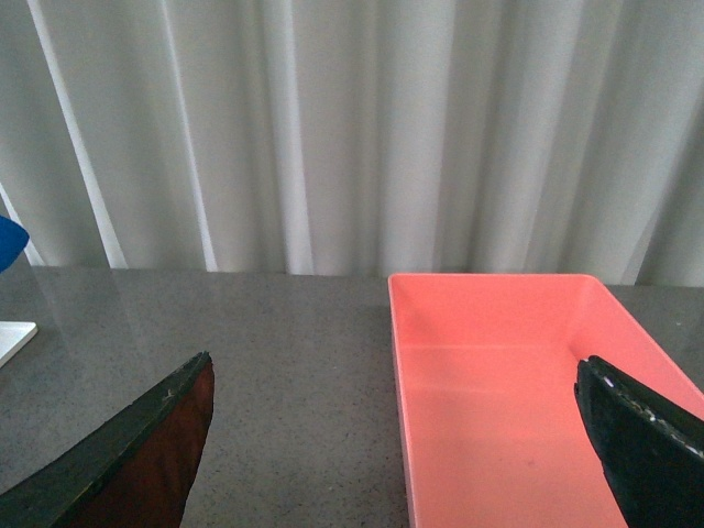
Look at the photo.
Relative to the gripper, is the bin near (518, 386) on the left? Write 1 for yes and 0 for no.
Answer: 0
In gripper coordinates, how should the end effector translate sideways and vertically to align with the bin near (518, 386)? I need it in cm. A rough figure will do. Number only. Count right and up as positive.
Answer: [18, -28]
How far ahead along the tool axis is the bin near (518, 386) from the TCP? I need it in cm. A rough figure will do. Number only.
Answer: 28
